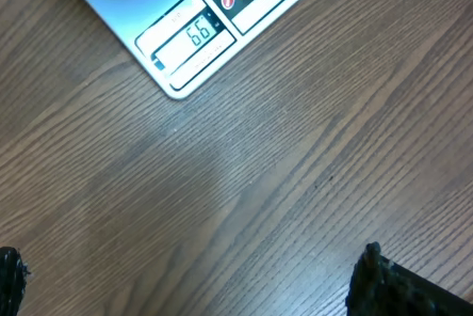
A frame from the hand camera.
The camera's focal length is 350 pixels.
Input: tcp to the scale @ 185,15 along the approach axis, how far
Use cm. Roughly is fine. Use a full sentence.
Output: In the gripper's forward direction, the gap from the tips to the scale @ 185,15 measures 23 cm.
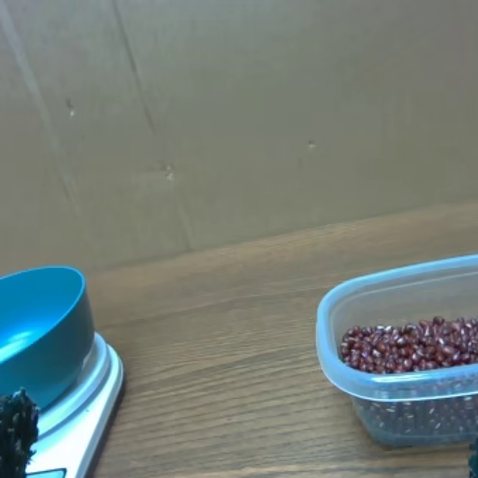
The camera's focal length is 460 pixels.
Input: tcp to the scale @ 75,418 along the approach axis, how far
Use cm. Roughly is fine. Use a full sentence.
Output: In the gripper's forward direction, the gap from the tips to the scale @ 75,418 measures 19 cm.
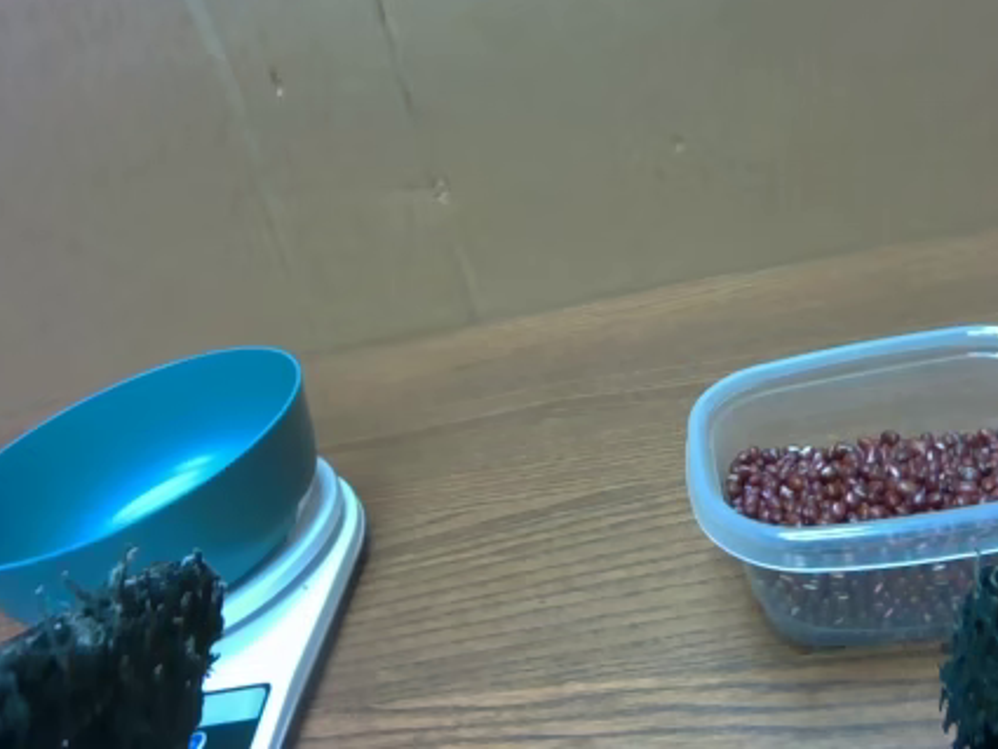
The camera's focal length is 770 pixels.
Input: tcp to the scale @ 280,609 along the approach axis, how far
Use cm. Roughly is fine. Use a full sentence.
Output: In the gripper's forward direction, the gap from the tips to the scale @ 280,609 measures 19 cm.
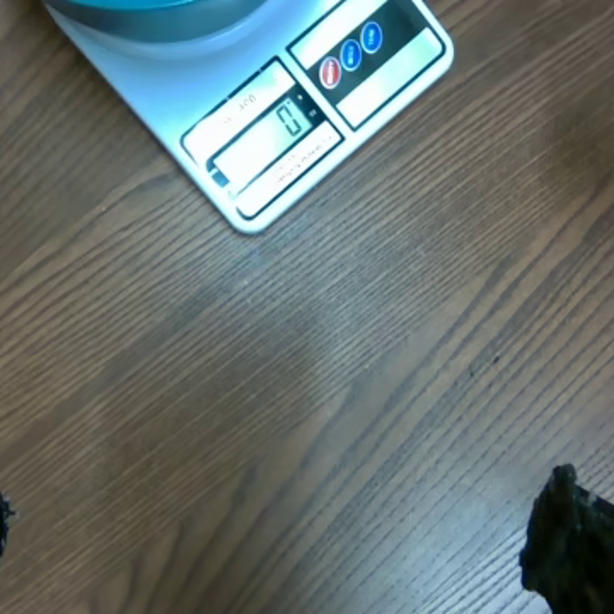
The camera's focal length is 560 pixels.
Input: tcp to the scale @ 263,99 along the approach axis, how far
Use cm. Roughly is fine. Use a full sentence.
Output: In the gripper's forward direction, the gap from the tips to the scale @ 263,99 measures 23 cm.
